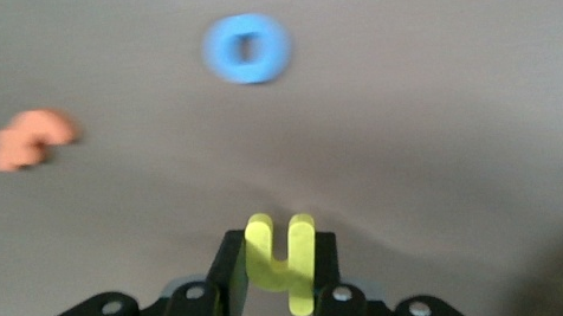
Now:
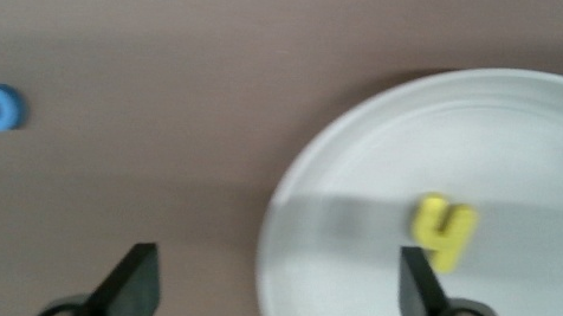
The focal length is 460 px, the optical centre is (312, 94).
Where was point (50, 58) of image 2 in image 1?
[357, 12]
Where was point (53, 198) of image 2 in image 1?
[269, 196]
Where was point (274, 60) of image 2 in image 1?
out of view
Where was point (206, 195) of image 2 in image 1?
[488, 251]
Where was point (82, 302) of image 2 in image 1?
on the gripper
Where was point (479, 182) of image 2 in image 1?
out of view
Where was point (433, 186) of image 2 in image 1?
out of view
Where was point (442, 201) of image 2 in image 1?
out of view
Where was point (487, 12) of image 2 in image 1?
out of view
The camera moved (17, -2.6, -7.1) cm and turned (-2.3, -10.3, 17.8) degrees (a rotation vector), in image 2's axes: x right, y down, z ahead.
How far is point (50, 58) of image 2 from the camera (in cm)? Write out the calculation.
In image 1: (357, 12)
Lens distortion: small
With the camera's turn undone = (357, 12) rotated by (2.3, 10.3, -17.8) degrees = (411, -33)
Shift in x = 411 - 50 = 361 px
Pixels from centre = 411 - 312 = 99 px
Depth = (focal length * move right - pixels from centre * move ahead) / shift = (460 * 17 - 99 * (-7.1)) / 361 = (7820 - (-702.9)) / 361 = 8522.9 / 361 = 23.6 cm
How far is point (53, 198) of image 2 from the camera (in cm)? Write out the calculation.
In image 1: (269, 196)
Lens distortion: small
With the camera's turn undone = (269, 196) rotated by (2.3, 10.3, -17.8) degrees = (381, 173)
Shift in x = 381 - 53 = 328 px
Pixels from centre = 381 - 312 = 69 px
Depth = (focal length * move right - pixels from centre * move ahead) / shift = (460 * 17 - 69 * (-7.1)) / 328 = (7820 - (-489.9)) / 328 = 8309.9 / 328 = 25.3 cm
